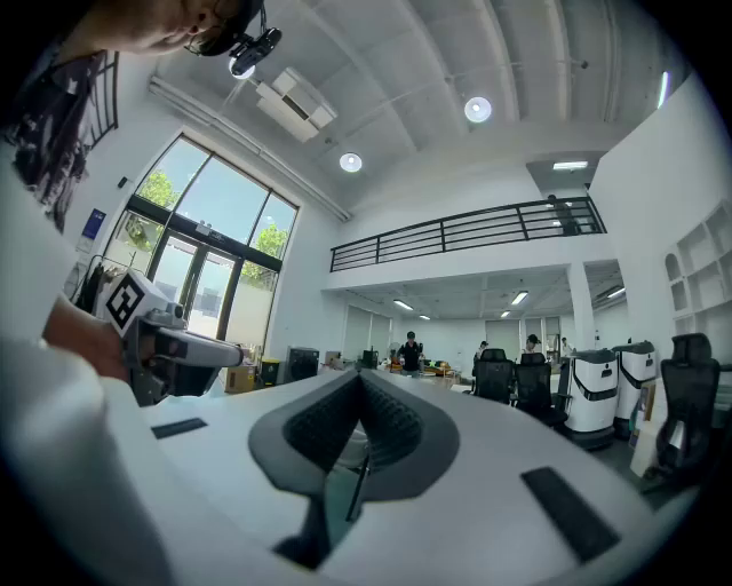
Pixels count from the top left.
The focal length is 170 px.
### Length of the straight line joining point x=485, y=274 and point x=376, y=166?
Options: 201 centimetres | 430 centimetres
430 centimetres

### Length of the straight line joining point x=507, y=220 and point x=477, y=144?
Options: 246 centimetres | 115 centimetres
246 centimetres

### Length of the straight line joining point x=392, y=227 and point x=252, y=295?
Options: 381 centimetres | 176 centimetres
381 centimetres

### What's the distance from my viewpoint to point x=252, y=295?
Options: 1702 centimetres | 603 centimetres | 359 centimetres | 1013 centimetres
359 centimetres

### Camera distance of point x=477, y=144?
Options: 650 centimetres | 75 centimetres | 154 centimetres | 316 centimetres
316 centimetres

### Camera-to-point x=485, y=274 range?
Options: 1129 centimetres | 2369 centimetres | 256 centimetres | 538 centimetres
256 centimetres

### As seen in the photo, which lies farther from the camera: point x=392, y=227 or point x=256, y=250?
Options: point x=392, y=227 | point x=256, y=250
point x=392, y=227

